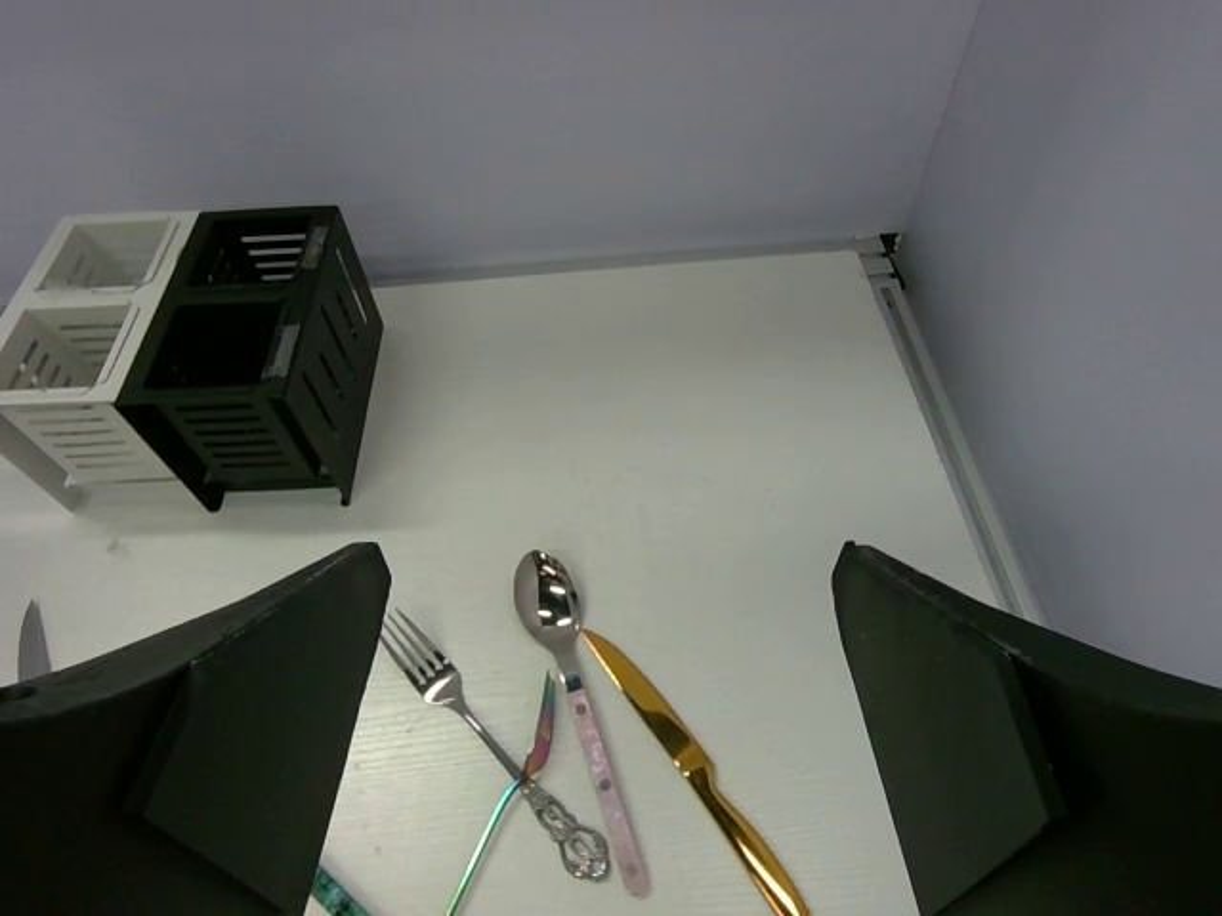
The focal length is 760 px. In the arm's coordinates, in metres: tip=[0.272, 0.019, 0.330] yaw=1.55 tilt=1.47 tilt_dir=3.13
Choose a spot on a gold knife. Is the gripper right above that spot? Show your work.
Gold knife: pixel (697, 783)
Where the gripper would land: (630, 831)
Offset right in the image ≈ 0.039 m
Offset up in the image ≈ 0.027 m
Image right, in the arm's axes = (cos(yaw), sin(yaw)) = (cos(1.55), sin(1.55)) = (0.021, 1.000)
Image up, in the arm's axes = (-sin(yaw), cos(yaw)) = (-1.000, 0.021)
Move = offset right * image right + offset up * image up = 0.039 * (0.021, 1.000) + 0.027 * (-1.000, 0.021) = (-0.026, 0.040) m
Target = tip + move = (0.272, 0.019) + (-0.026, 0.040) = (0.246, 0.059) m
Distance to move = sqrt((-0.026)^2 + 0.040^2) = 0.048 m
Lined up (within 0.02 m)? 0.048 >= 0.02, so no
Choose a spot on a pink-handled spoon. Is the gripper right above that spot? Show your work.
Pink-handled spoon: pixel (573, 707)
Where the gripper would land: (630, 831)
Offset right in the image ≈ -0.034 m
Offset up in the image ≈ 0.069 m
Image right, in the arm's axes = (cos(yaw), sin(yaw)) = (cos(1.55), sin(1.55)) = (0.021, 1.000)
Image up, in the arm's axes = (-sin(yaw), cos(yaw)) = (-1.000, 0.021)
Move = offset right * image right + offset up * image up = -0.034 * (0.021, 1.000) + 0.069 * (-1.000, 0.021) = (-0.070, -0.033) m
Target = tip + move = (0.272, 0.019) + (-0.070, -0.033) = (0.202, -0.014) m
Distance to move = sqrt((-0.070)^2 + (-0.033)^2) = 0.077 m
Lined up (within 0.02 m)? 0.077 >= 0.02, so no
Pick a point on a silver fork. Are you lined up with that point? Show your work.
Silver fork: pixel (451, 697)
Where the gripper would land: (630, 831)
Offset right in the image ≈ -0.113 m
Offset up in the image ≈ 0.077 m
Image right, in the arm's axes = (cos(yaw), sin(yaw)) = (cos(1.55), sin(1.55)) = (0.021, 1.000)
Image up, in the arm's axes = (-sin(yaw), cos(yaw)) = (-1.000, 0.021)
Move = offset right * image right + offset up * image up = -0.113 * (0.021, 1.000) + 0.077 * (-1.000, 0.021) = (-0.079, -0.111) m
Target = tip + move = (0.272, 0.019) + (-0.079, -0.111) = (0.193, -0.092) m
Distance to move = sqrt((-0.079)^2 + (-0.111)^2) = 0.136 m
Lined up (within 0.02 m)? 0.136 >= 0.02, so no
